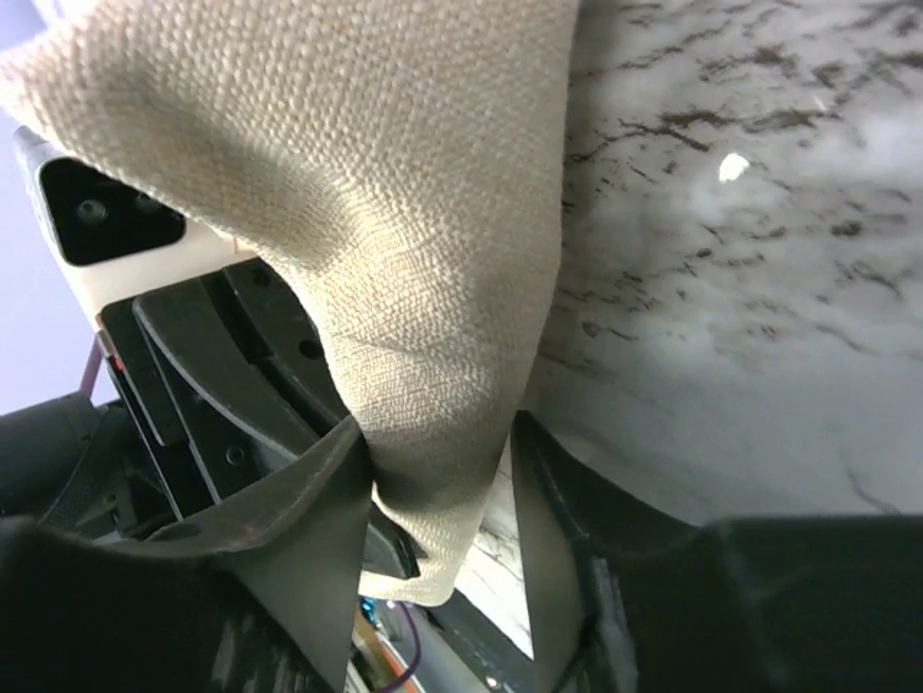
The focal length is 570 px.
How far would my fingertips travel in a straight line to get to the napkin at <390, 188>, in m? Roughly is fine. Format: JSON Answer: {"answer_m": 0.08}
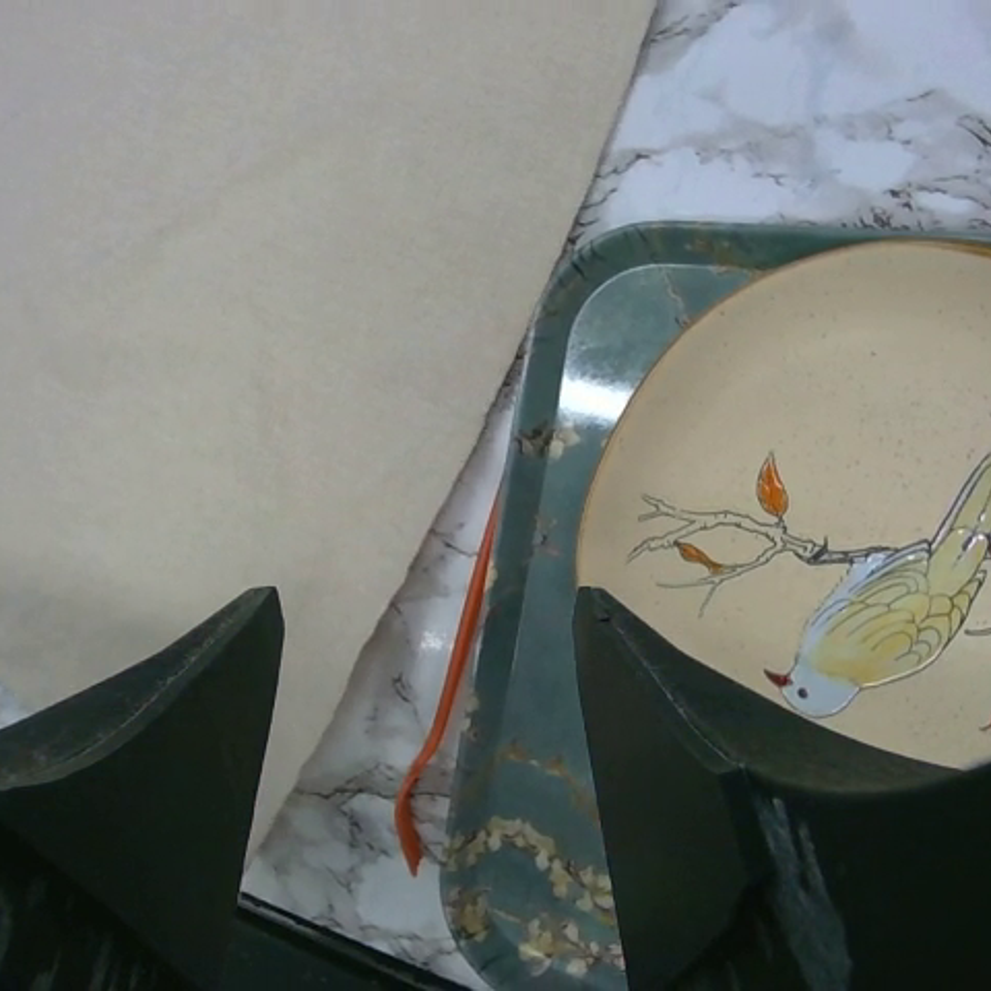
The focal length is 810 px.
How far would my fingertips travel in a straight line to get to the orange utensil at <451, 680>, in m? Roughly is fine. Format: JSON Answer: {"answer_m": 0.20}
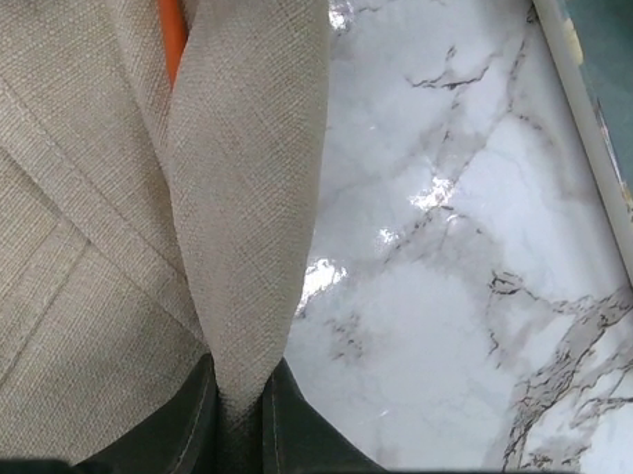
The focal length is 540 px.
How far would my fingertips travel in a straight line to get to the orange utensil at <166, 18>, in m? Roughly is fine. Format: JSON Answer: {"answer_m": 0.09}
